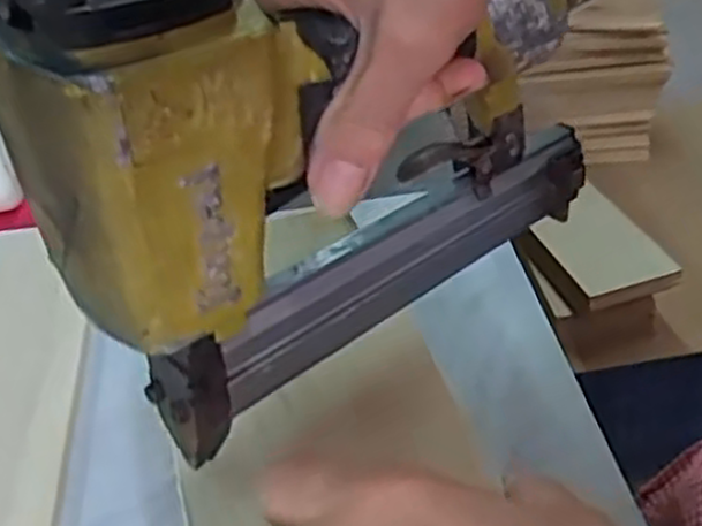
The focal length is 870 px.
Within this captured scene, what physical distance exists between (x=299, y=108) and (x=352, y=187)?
2.9 cm

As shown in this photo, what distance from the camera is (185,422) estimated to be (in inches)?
11.48

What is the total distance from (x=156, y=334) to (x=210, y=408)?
53mm

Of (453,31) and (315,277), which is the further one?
(315,277)

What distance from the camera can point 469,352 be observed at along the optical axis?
43.1 centimetres

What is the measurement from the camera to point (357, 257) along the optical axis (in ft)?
1.048

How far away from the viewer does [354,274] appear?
31.9 centimetres

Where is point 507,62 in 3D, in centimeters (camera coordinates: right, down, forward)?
(5.8, -7.4, 30.7)

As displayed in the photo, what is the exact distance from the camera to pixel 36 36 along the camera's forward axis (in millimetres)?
202

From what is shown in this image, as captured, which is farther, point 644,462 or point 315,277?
point 644,462

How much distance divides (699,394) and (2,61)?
842mm

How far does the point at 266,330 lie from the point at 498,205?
0.119 m

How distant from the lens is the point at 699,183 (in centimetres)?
110.1

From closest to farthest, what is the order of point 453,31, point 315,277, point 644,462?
1. point 453,31
2. point 315,277
3. point 644,462

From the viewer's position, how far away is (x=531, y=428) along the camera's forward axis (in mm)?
397

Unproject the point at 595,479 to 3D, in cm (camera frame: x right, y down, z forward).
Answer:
(10.7, 9.3, 37.4)

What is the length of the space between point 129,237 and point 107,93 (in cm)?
3.9

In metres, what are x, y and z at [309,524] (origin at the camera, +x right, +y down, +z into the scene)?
(-0.009, 0.070, 0.247)

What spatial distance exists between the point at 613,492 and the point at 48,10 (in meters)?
0.292

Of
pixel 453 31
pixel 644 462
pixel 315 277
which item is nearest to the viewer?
pixel 453 31

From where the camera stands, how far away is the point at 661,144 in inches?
44.11

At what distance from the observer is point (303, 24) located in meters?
0.256
